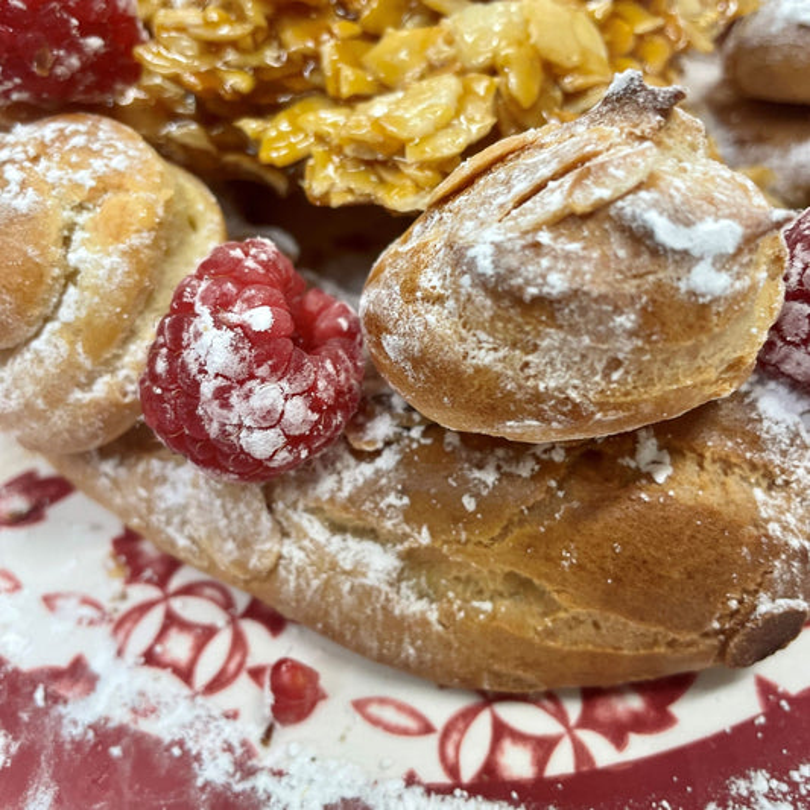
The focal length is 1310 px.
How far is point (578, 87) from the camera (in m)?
0.152
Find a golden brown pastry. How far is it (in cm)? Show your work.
Location: (579, 280)
Opposite edges: (373, 356), (771, 207)
Size in the image = √((771 − 373)² + (356 − 207)²) = 425 px
Physical size ≈ 3.8 cm
Distance = focal length × physical size ÷ size in the image = 1310 × 3.8 ÷ 425 = 11.7 cm
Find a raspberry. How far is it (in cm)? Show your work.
Location: (253, 367)
Opposite edges: (234, 479), (271, 242)
Size in the image = √((271 − 234)² + (479 − 242)²) = 240 px
Physical size ≈ 2.4 cm
Distance = focal length × physical size ÷ size in the image = 1310 × 2.4 ÷ 240 = 13.1 cm
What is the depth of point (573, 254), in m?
0.113
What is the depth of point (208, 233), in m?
0.152
